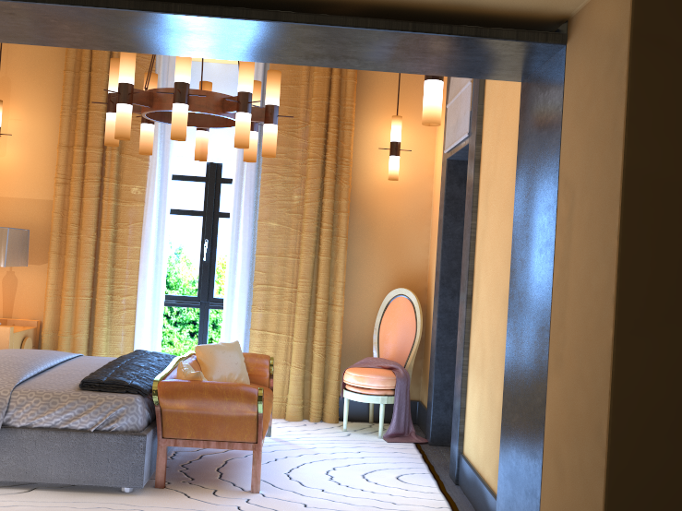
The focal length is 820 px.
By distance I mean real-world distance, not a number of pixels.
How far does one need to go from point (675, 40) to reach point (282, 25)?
123 cm

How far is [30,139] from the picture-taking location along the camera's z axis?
6.84 metres

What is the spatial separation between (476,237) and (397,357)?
1864mm

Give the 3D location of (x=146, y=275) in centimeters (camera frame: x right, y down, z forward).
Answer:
(-159, 16, 671)

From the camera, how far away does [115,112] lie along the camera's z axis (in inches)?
195

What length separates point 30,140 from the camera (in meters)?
6.84

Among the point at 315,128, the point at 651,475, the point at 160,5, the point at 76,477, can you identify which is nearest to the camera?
the point at 651,475

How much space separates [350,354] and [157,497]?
2.78 metres

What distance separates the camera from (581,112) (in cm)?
253

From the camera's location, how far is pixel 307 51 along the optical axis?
3.03 meters

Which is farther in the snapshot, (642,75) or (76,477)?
(76,477)

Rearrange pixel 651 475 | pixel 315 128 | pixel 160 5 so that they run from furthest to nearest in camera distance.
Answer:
pixel 315 128, pixel 160 5, pixel 651 475

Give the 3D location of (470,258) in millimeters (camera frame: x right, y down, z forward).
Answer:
(806, 20, 5097)

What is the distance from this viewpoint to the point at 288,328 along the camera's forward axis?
6.78m

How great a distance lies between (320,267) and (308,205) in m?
0.52

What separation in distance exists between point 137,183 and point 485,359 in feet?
11.3

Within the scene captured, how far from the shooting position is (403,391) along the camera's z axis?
6.33 meters

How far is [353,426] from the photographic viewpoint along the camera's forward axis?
21.8 feet

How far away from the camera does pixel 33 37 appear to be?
309 centimetres

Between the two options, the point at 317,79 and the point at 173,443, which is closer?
the point at 173,443

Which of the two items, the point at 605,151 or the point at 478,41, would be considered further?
the point at 478,41

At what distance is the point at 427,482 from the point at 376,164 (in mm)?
2898

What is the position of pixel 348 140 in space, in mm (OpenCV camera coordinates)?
(61, -951, 6749)
